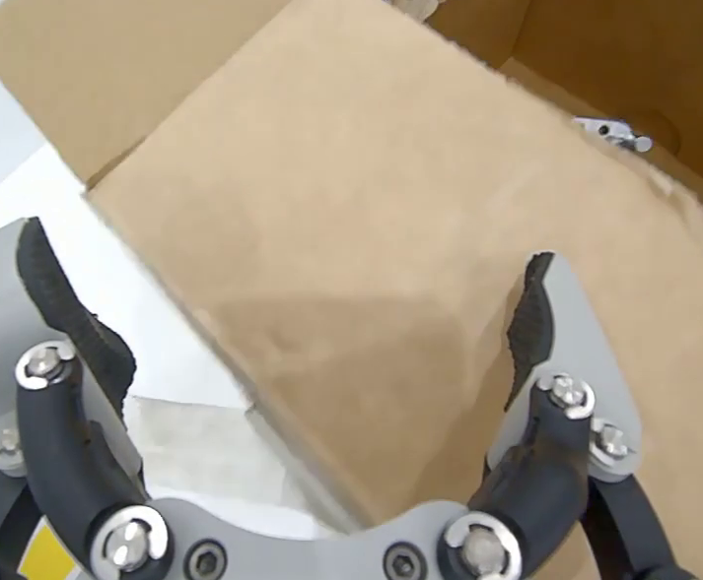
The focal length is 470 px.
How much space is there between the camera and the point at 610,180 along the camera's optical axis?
13.6cm

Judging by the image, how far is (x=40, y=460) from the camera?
0.065m

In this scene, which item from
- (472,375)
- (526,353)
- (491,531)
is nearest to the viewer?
(491,531)

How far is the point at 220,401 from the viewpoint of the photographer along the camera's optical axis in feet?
0.959

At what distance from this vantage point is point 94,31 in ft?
0.560

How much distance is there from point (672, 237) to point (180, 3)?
191mm

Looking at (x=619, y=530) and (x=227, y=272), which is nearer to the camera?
(x=619, y=530)

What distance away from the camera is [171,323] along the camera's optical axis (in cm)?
30.6

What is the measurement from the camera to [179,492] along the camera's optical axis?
0.885 ft

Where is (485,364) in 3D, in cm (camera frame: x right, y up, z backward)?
(3.5, -1.9, -13.1)

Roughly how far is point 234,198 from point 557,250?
9.7 centimetres

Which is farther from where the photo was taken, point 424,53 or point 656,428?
point 424,53

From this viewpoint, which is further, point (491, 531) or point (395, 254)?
point (395, 254)

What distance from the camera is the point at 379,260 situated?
0.462ft

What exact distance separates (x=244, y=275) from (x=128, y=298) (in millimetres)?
206

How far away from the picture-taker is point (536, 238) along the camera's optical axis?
0.136 metres

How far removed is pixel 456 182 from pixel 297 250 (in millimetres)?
52

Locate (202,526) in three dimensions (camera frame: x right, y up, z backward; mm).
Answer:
(-19, -31, -63)

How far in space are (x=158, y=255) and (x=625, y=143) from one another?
285 millimetres

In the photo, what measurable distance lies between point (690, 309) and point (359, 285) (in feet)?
0.278

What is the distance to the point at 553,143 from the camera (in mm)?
141

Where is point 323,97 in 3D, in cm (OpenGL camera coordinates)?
(-0.9, 6.5, -15.5)

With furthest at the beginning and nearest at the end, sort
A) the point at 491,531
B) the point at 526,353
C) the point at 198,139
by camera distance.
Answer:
the point at 198,139, the point at 526,353, the point at 491,531
